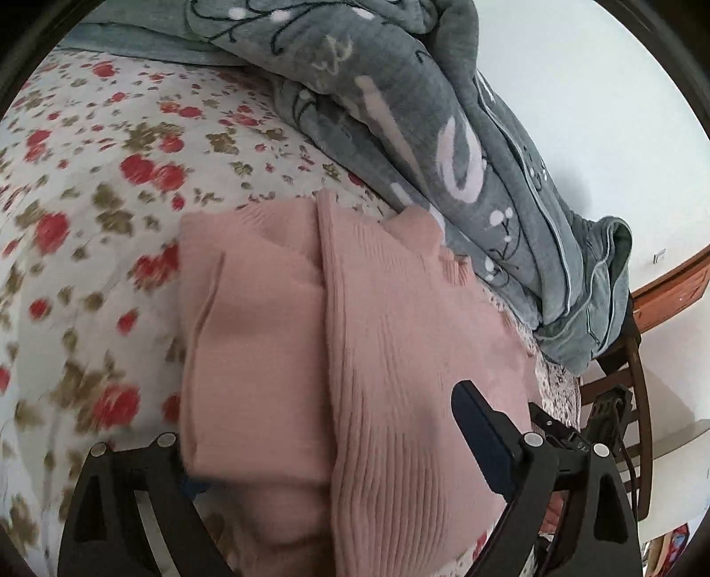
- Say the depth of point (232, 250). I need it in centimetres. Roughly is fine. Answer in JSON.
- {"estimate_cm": 9}
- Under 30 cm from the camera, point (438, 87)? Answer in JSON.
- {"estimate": true}
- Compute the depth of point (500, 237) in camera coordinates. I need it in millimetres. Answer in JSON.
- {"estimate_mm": 294}
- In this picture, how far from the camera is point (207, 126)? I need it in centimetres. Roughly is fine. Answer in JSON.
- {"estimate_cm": 14}
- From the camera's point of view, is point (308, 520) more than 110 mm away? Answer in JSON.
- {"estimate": false}
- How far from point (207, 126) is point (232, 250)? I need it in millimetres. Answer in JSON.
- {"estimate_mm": 130}
